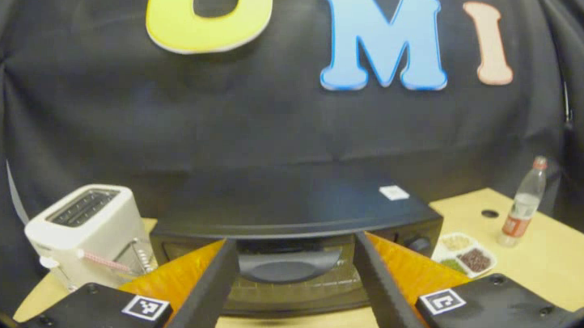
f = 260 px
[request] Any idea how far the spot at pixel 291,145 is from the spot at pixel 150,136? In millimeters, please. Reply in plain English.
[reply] Straight-line distance, the spot at pixel 291,145 to the spot at pixel 150,136: 327 millimeters.
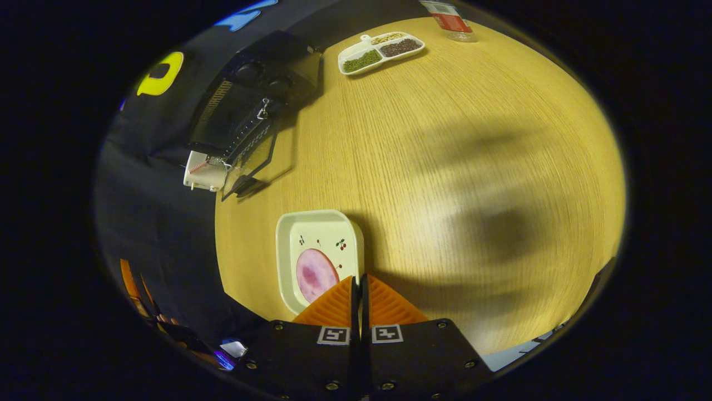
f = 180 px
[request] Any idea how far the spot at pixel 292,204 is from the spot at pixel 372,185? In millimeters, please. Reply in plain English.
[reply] Straight-line distance, the spot at pixel 292,204 to the spot at pixel 372,185: 135 millimeters.
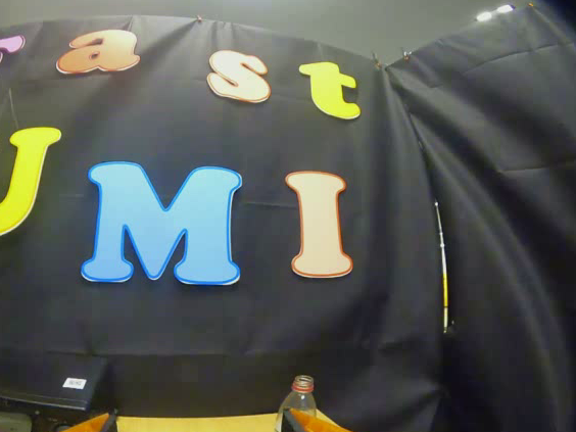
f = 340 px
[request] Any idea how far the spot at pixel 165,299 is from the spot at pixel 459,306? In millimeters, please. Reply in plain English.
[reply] Straight-line distance, the spot at pixel 165,299 to the spot at pixel 459,306: 784 millimeters.
